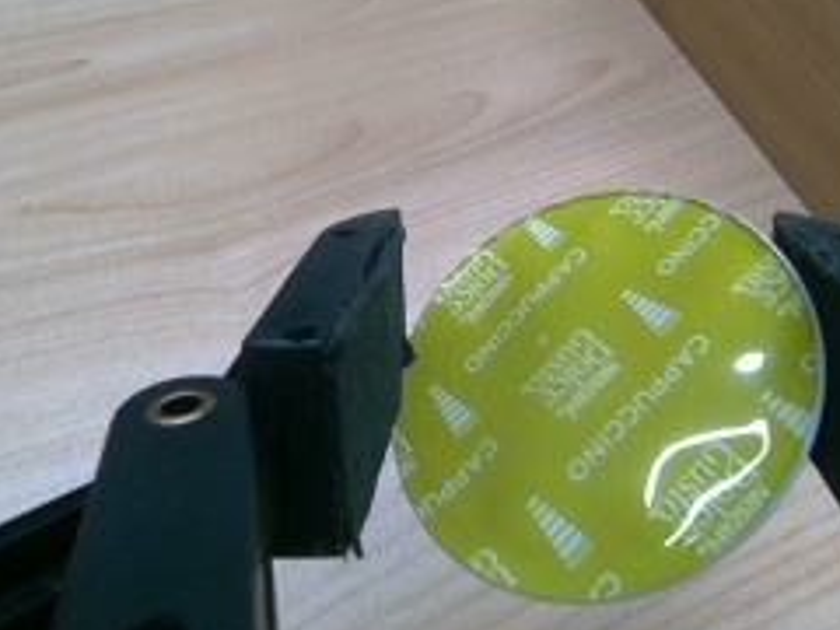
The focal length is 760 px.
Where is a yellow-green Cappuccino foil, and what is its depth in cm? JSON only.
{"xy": [617, 376], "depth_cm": 8.1}
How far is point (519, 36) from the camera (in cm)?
27.6
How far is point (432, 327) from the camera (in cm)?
9.5
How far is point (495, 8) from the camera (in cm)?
28.5
